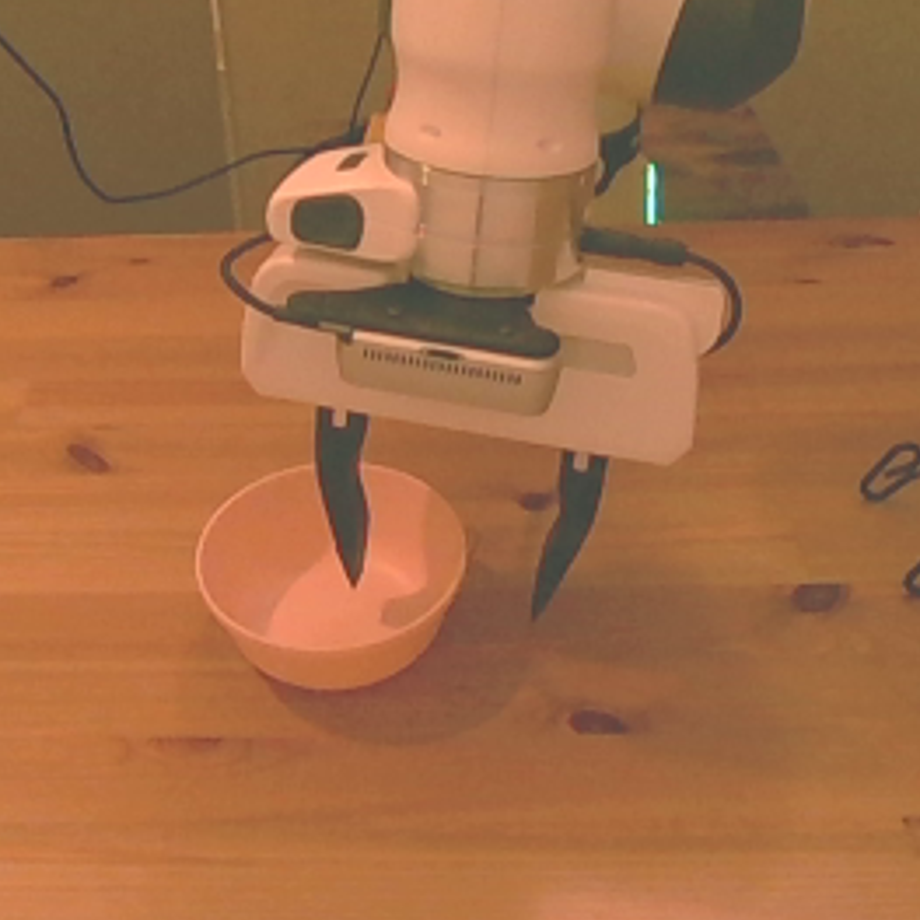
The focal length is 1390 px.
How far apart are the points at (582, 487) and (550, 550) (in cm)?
3.6
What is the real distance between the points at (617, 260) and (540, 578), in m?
0.15
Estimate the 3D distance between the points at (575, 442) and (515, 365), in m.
0.05
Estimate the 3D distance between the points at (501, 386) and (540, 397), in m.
0.02
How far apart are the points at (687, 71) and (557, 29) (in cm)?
10.4
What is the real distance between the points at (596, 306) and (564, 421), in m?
0.06
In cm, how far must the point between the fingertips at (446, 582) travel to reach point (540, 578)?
5.0
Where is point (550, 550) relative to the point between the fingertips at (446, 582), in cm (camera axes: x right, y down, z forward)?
4.5, -2.0, -3.5
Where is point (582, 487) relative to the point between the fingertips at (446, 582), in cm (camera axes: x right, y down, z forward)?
5.7, -5.0, -5.1
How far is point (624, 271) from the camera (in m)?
0.57
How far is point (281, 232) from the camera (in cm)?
57.2
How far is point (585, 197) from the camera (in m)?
0.55
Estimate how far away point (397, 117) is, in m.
0.55
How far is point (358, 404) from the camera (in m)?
0.62
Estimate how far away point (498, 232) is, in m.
0.54
